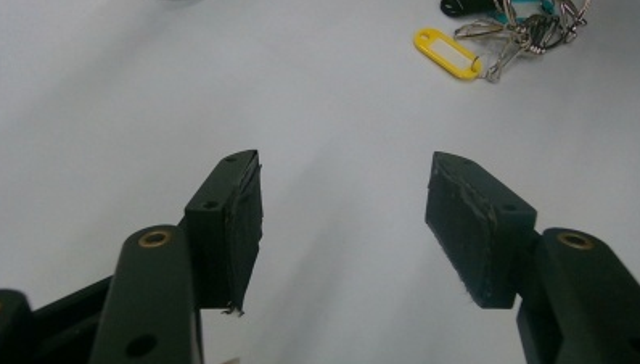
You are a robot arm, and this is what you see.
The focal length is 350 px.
Prompt: From this vantage point, how far off is pixel (301, 171)?
(A) 18 centimeters
(B) 38 centimeters
Response: (A) 18 centimeters

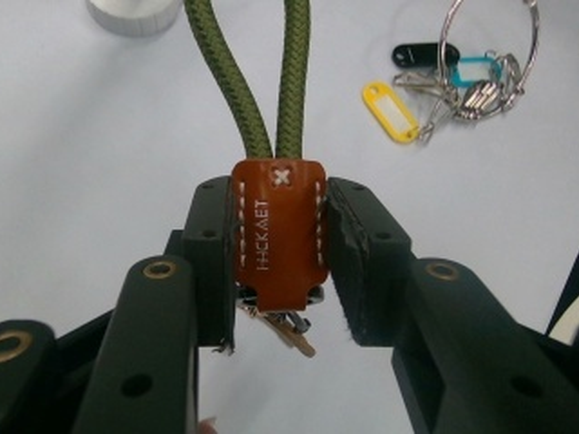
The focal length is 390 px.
Prompt: From this vantage point, how far off is pixel (62, 123)?
(A) 22 centimeters
(B) 11 centimeters
Response: (A) 22 centimeters

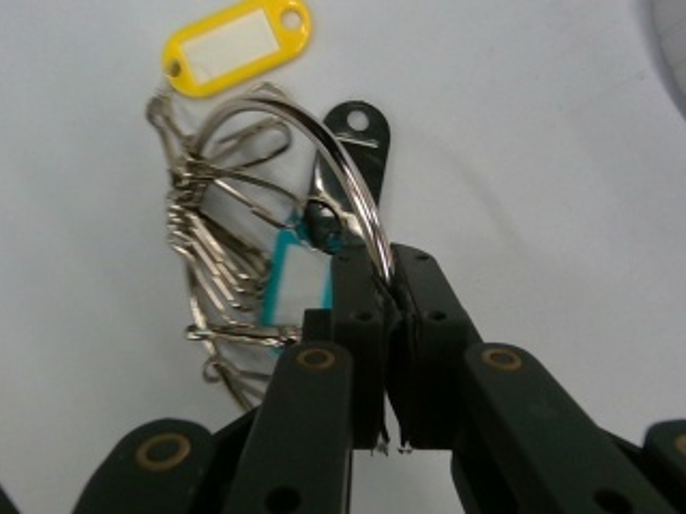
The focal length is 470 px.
Prompt: From this vantage point, how far off is pixel (440, 290)?
(A) 14 centimeters
(B) 23 centimeters
(C) 37 centimeters
(D) 9 centimeters
Response: (D) 9 centimeters

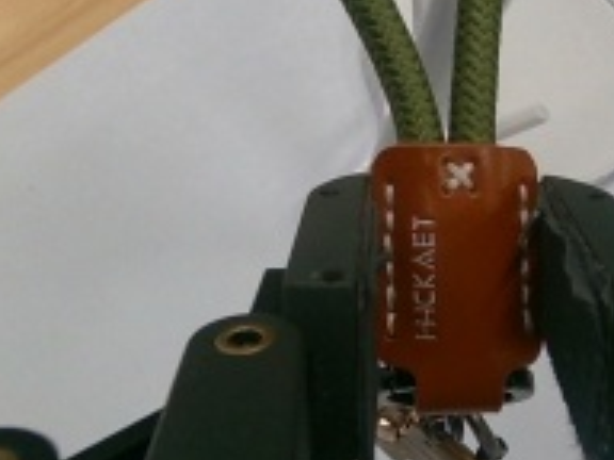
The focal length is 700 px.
Prompt: From this vantage point, how far off is pixel (267, 119)?
(A) 35 centimeters
(B) 17 centimeters
Response: (A) 35 centimeters

